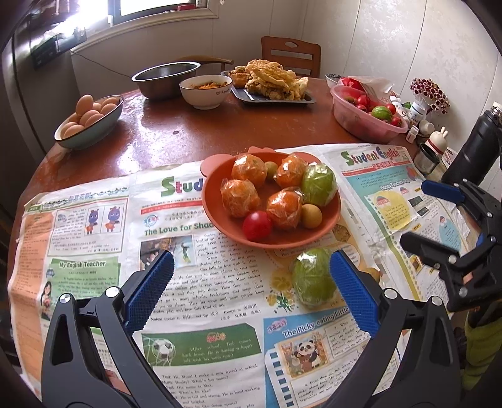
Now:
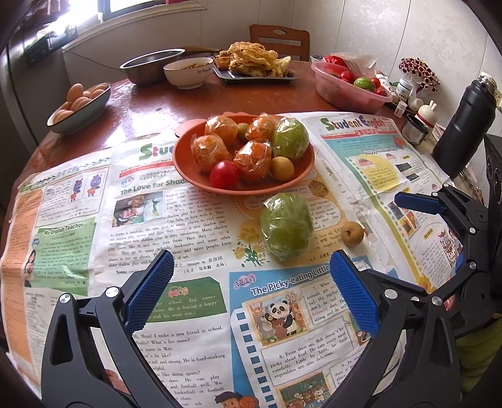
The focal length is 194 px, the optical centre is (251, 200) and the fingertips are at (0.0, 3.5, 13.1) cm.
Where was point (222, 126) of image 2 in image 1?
[252, 170]
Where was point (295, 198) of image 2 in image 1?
[327, 253]
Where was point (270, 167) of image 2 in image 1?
[300, 215]
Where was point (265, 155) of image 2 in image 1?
[298, 207]
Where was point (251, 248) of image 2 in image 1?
[282, 295]
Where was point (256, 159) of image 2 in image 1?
[290, 211]
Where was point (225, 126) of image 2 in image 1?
[256, 169]
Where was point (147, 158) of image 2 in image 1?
[170, 195]
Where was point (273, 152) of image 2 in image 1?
[303, 199]
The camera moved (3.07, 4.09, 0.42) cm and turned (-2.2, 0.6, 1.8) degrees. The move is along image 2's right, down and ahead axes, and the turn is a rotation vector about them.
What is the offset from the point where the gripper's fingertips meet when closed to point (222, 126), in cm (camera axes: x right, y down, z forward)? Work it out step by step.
Match in image 1: (252, 170)
Lens distortion: too large to triangulate
Depth by eye ~ 20.5 cm
Right of the camera ~ -3.2 cm
Down from the camera ~ -8.3 cm
From the fingertips = (right, down, depth) - fingertips = (-3.2, -8.3, 20.5) - (0.0, 3.5, 13.1) = (-3.2, -11.8, 7.4) cm
Would the fingertips close on that exact spot? no
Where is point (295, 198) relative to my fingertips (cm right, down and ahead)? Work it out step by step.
Match in image 1: (327, 253)
Lens distortion: too large to triangulate
Depth by eye ~ 15.6 cm
Right of the camera ~ 3.7 cm
Down from the camera ~ -0.2 cm
From the fingertips = (right, down, depth) - fingertips = (3.7, -0.2, 15.6) - (0.0, 3.5, 13.1) = (3.7, -3.7, 2.5) cm
Would the fingertips close on that exact spot? no
